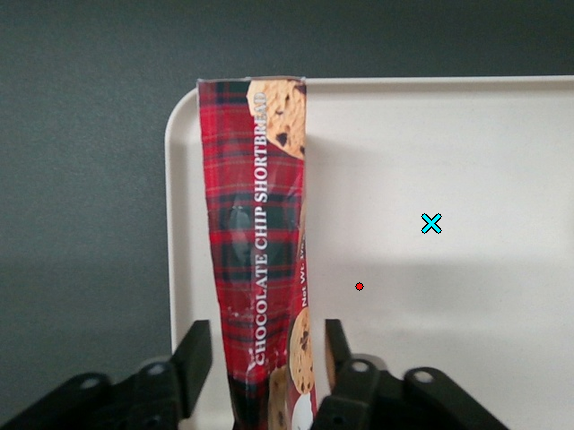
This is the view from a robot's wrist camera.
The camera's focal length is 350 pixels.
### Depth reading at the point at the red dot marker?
8.3 in.

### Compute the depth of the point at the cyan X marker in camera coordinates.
8.4 in.

